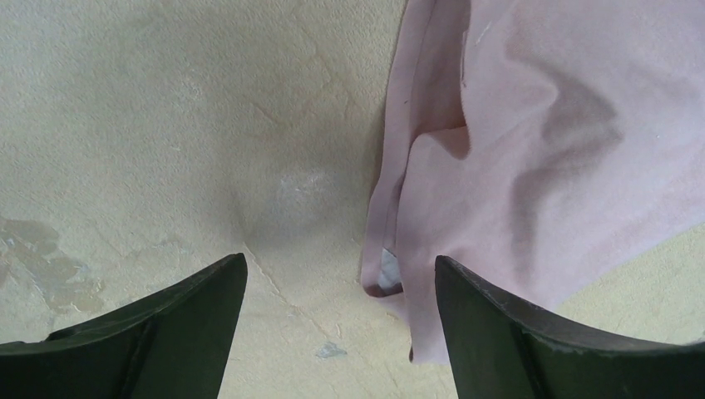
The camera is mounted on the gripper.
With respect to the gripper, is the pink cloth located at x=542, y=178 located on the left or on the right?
right
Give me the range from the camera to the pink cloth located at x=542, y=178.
~14.9 cm
